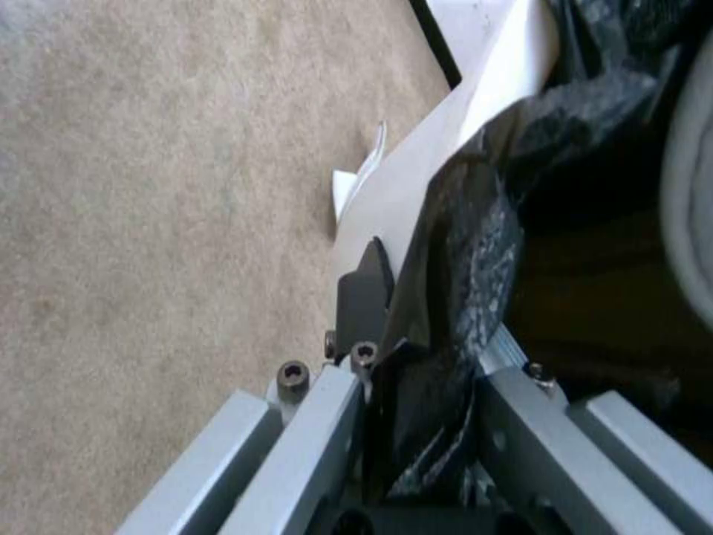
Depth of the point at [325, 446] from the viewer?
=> 7.6cm.
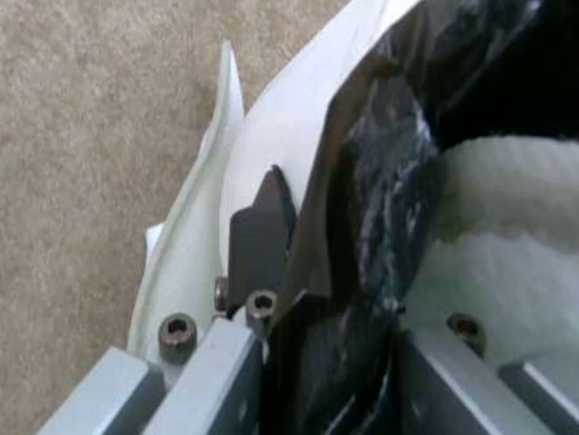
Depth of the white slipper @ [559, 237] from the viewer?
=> 9.3cm.
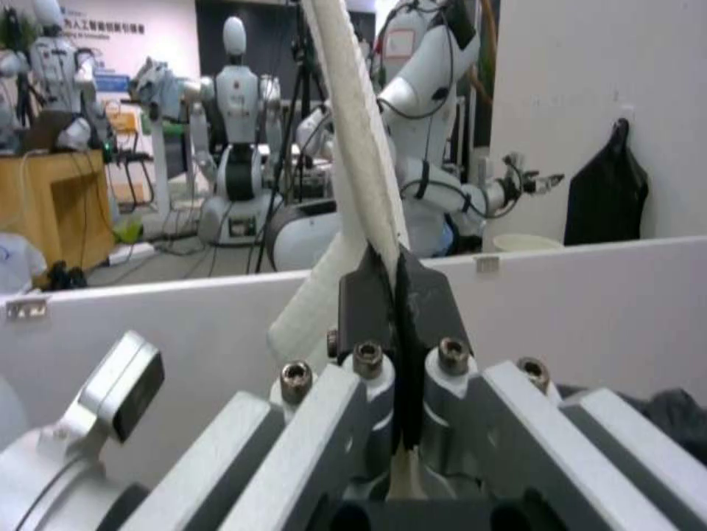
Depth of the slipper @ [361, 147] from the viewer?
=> 13.5cm.
